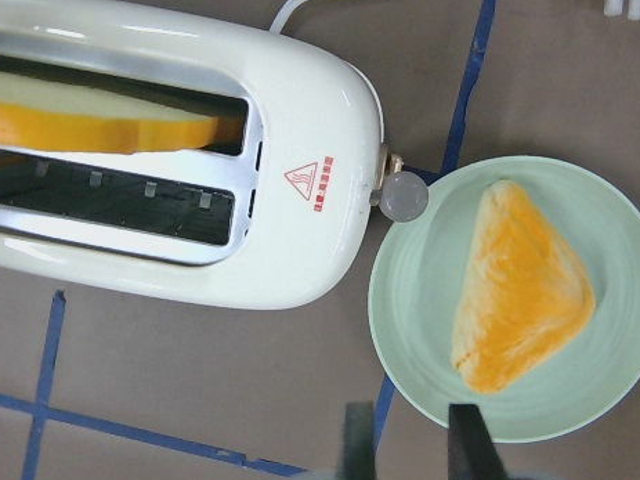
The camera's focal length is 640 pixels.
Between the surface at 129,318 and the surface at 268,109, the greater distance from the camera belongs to the surface at 129,318.
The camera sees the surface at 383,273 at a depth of forty-three centimetres.
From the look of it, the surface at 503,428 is forty-five centimetres from the camera.
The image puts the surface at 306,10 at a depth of forty-two centimetres.
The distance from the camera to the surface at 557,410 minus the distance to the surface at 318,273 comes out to fifteen centimetres.
